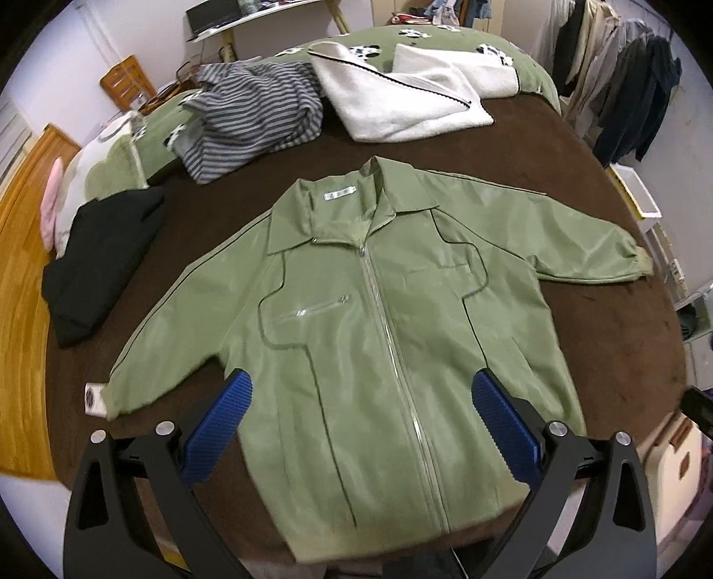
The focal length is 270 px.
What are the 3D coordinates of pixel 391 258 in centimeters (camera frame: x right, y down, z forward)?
(5.4, -5.8, 43.8)

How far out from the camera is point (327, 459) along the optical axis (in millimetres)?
325

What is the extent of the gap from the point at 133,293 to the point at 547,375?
0.856 m

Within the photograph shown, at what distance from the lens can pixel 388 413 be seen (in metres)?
0.345

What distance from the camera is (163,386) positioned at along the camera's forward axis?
39.5 cm

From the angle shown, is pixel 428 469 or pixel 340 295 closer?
pixel 428 469

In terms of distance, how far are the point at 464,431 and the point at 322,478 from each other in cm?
20.4

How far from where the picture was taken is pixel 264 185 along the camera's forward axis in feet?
1.822

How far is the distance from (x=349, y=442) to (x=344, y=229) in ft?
1.111

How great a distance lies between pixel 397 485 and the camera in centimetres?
29.8

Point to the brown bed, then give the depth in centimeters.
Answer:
[557, 146], 50.1 centimeters

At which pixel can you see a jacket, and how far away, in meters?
(356, 339), 0.397 meters

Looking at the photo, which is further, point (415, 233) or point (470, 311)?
point (415, 233)

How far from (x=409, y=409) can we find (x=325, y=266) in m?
0.259

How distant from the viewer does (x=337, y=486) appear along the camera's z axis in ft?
1.005

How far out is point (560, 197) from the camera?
0.447 m

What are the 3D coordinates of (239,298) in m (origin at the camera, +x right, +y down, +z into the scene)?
(-0.206, 0.007, 0.444)

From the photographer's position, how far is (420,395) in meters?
0.351
